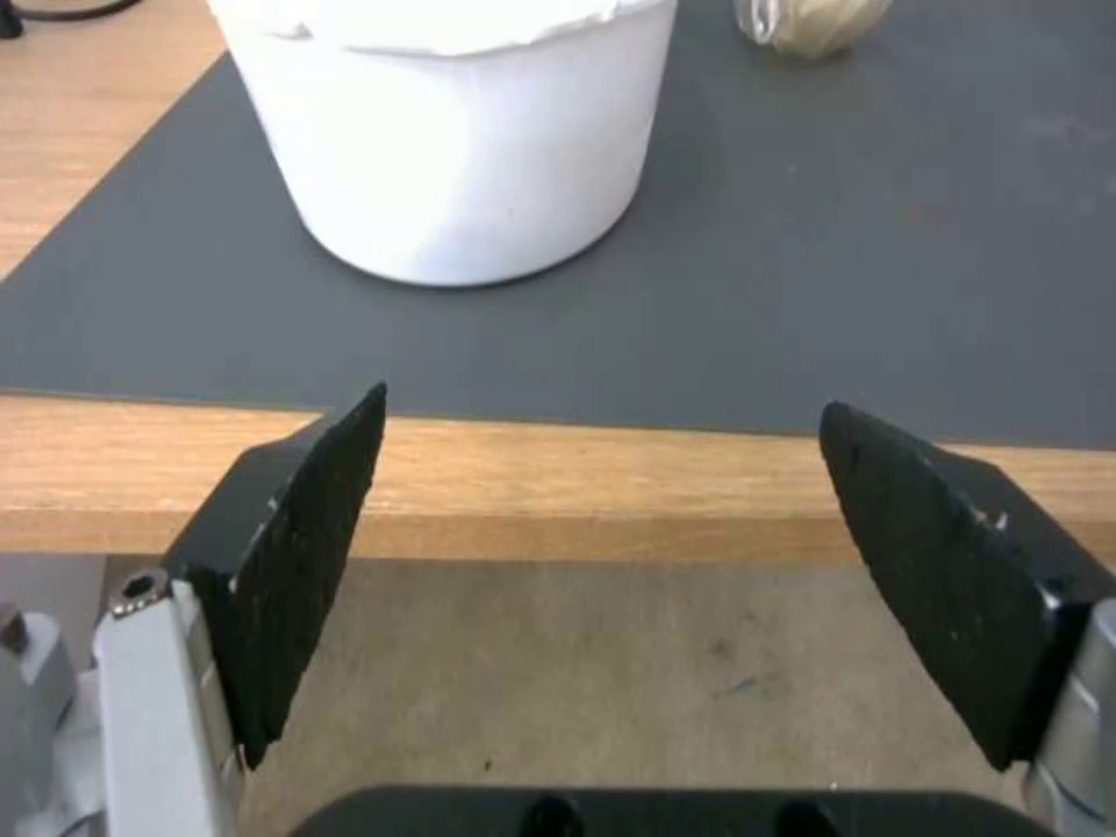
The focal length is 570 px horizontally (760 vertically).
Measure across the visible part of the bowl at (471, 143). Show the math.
Physical span ~ 17.3 cm
Opposite edges: (269, 143), (648, 143)
Span in the image = 648 - 269 = 379 px
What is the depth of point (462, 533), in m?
0.203
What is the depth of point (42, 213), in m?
0.305
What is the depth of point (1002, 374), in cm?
24.4
